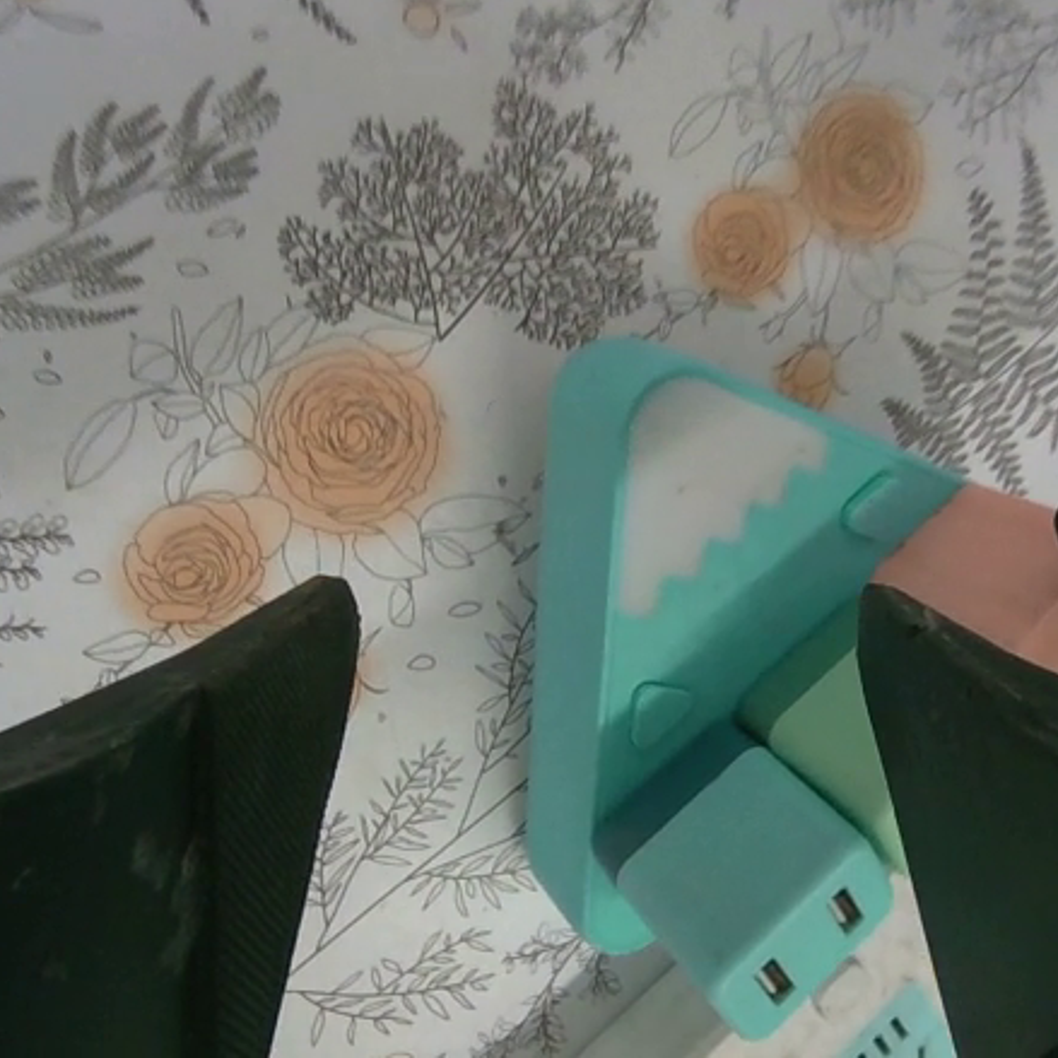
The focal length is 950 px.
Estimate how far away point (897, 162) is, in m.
0.250
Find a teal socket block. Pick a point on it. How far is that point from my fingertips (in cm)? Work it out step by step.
Where the fingertips would meet: pixel (603, 600), depth ≈ 14.9 cm
Teal socket block: pixel (757, 883), depth ≈ 16.6 cm
Ahead = object depth − fingertip depth = 16.6 − 14.9 = 1.7 cm
Right of the fingertips ≈ 2.7 cm
Down from the fingertips ≈ 5.2 cm
Distance = √(ahead² + right² + down²) = √(1.7² + 2.7² + 5.2²) = 6.1 cm
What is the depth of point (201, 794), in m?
0.093
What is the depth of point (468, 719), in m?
0.224
